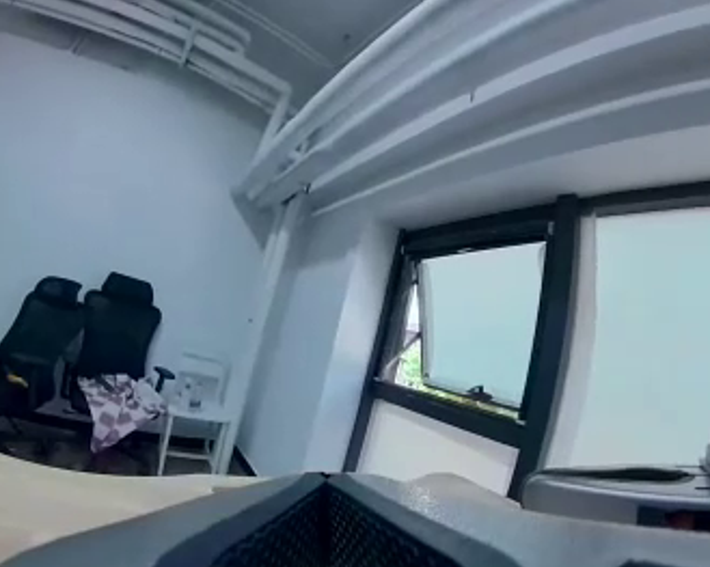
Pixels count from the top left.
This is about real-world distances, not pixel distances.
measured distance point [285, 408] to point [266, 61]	2.58 m
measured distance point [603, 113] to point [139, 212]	2.61 m
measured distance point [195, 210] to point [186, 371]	1.21 m
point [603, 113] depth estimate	0.89 m
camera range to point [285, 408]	1.84 m
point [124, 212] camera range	1.98 m
